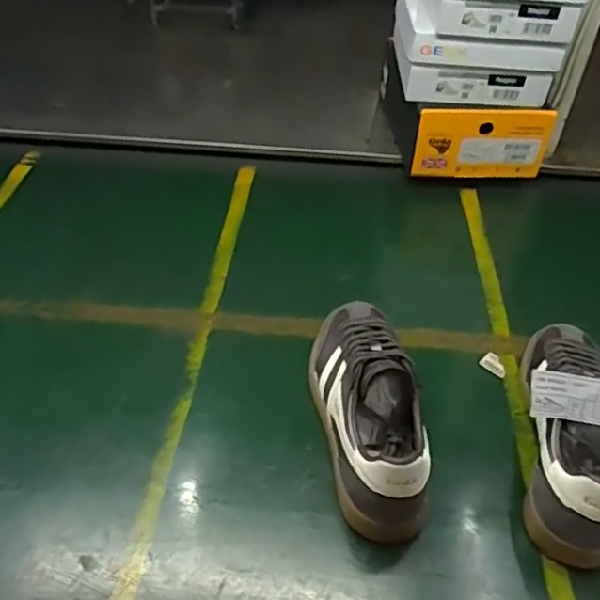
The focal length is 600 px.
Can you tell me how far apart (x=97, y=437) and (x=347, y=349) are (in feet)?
0.851

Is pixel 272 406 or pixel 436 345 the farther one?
pixel 436 345

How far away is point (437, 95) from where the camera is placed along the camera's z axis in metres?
0.873

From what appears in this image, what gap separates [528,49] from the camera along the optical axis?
82.6cm

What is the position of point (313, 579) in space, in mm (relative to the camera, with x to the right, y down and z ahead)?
(11, 227, 490)

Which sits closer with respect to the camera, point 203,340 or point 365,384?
point 365,384

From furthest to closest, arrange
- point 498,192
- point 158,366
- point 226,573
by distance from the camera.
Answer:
point 498,192, point 158,366, point 226,573

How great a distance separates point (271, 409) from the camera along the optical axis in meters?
0.615

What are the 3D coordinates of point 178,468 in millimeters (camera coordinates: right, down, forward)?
(-113, 157, 560)

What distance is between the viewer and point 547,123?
0.888 meters

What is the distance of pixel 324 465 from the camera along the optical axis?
573mm

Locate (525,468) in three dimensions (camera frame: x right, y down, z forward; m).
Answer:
(0.212, 0.159, 0.566)

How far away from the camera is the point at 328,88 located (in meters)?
1.246

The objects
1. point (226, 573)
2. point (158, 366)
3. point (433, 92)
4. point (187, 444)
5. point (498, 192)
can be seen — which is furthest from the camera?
point (498, 192)

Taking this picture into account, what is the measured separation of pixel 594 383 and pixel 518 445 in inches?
4.62

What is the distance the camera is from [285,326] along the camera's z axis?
70.7cm

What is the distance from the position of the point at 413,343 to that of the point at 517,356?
4.62 inches

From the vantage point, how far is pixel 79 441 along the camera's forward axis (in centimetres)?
58.2

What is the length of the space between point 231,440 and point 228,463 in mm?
27

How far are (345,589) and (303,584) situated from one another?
34 millimetres

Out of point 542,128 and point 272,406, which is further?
point 542,128

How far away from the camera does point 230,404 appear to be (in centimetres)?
61.7

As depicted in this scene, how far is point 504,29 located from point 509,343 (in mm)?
426
